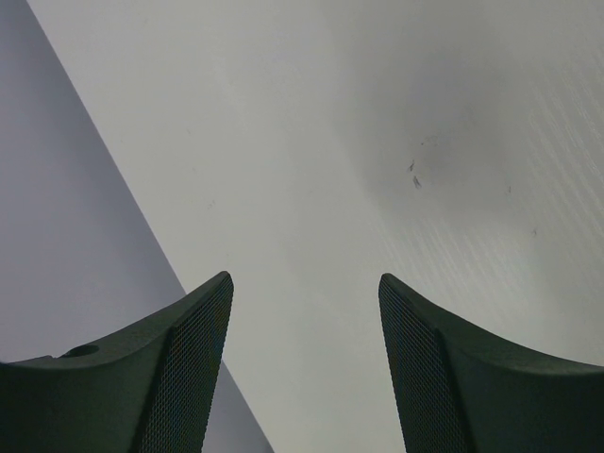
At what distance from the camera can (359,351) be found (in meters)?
0.268

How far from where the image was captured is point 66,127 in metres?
0.402

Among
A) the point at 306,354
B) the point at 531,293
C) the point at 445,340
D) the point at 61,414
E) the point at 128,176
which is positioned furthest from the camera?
the point at 128,176

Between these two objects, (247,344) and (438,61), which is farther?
(247,344)

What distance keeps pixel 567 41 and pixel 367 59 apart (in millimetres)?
86

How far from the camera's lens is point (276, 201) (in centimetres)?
26.4

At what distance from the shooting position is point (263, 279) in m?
0.304

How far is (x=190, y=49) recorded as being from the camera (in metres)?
0.261

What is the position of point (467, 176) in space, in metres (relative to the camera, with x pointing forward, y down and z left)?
(0.179, -0.026, -0.078)

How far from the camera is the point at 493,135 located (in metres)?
0.166

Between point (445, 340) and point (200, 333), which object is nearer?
point (445, 340)

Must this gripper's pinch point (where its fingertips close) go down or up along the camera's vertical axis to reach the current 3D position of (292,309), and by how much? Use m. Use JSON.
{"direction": "down", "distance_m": 0.044}

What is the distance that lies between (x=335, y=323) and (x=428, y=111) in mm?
161

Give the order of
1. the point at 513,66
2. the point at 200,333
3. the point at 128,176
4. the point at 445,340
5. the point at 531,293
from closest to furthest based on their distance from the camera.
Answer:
the point at 445,340
the point at 200,333
the point at 513,66
the point at 531,293
the point at 128,176

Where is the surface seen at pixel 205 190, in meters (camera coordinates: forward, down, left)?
(0.308, -0.033, 0.086)

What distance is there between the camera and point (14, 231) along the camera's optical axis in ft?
1.136

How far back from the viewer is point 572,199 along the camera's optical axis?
157 mm

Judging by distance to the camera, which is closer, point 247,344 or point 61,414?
point 61,414

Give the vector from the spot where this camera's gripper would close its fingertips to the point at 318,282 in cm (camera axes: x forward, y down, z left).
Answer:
(11.8, 1.8, -0.8)

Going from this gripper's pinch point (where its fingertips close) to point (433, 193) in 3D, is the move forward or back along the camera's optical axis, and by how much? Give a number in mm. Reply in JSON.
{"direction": "forward", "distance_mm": 44}

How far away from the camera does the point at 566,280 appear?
169 millimetres

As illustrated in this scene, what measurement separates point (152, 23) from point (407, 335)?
28.9 centimetres

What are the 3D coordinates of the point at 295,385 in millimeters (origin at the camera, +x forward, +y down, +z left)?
(332, 142, 11)

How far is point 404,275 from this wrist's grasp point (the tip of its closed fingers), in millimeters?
93

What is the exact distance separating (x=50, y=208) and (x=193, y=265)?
0.531 feet

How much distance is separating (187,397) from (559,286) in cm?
17.0

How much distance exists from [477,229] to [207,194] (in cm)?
21.2
